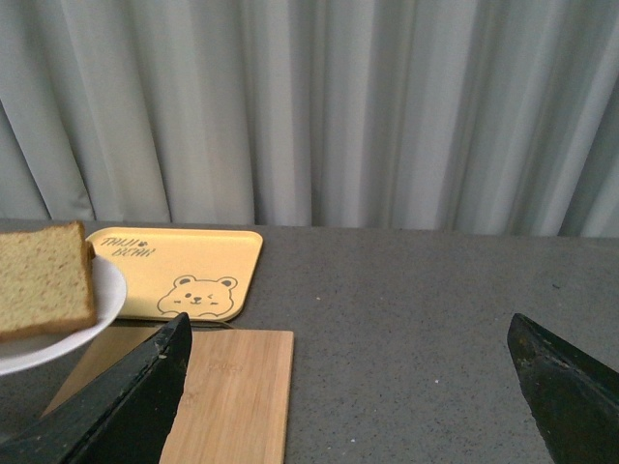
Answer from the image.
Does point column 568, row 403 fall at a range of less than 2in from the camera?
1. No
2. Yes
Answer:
1. No
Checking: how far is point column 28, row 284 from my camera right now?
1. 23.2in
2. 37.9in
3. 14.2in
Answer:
3. 14.2in
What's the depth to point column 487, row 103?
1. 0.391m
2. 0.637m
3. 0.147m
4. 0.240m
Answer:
2. 0.637m
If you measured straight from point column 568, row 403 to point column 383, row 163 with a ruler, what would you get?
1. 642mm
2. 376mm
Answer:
1. 642mm
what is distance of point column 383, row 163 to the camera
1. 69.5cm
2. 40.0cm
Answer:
1. 69.5cm
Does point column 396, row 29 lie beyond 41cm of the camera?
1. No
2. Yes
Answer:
2. Yes
